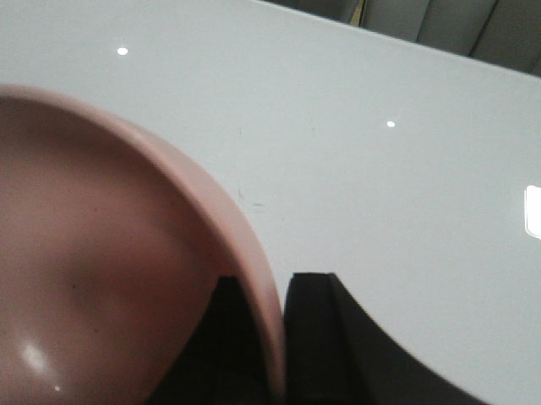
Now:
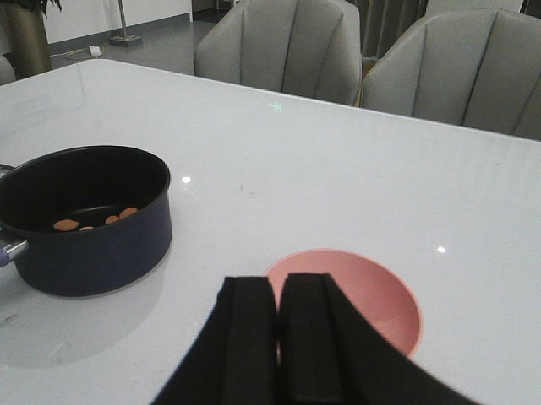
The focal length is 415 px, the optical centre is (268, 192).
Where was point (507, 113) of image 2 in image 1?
[522, 29]
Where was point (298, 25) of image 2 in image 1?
out of view
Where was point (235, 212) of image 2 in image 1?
hidden
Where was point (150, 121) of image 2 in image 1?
[72, 59]
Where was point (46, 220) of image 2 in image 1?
out of view
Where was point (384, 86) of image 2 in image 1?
out of view
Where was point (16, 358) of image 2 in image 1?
out of view
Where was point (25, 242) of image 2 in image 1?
out of view
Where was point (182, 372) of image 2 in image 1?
on the gripper
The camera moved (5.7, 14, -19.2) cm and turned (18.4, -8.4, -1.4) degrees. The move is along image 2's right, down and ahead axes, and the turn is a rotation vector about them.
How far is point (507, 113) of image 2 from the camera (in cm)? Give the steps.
Same point in image 1: (522, 29)
Lens distortion: small
Corrected for the turn = (522, 29) rotated by (-18.4, 8.4, 1.4) degrees = (594, 168)
Parallax in x = 594 - 507 = 87 px
Pixels from centre = 594 - 268 = 326 px
Depth = (focal length * move right - pixels from centre * move ahead) / parallax = (415 * 5.7 - 326 * (-19.2)) / 87 = (2365.5 - (-6259.2)) / 87 = 8624.7 / 87 = 99.1 cm
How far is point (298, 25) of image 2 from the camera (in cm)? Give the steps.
Same point in image 1: out of view, so can't triangulate
Estimated depth ≈ 116.2 cm
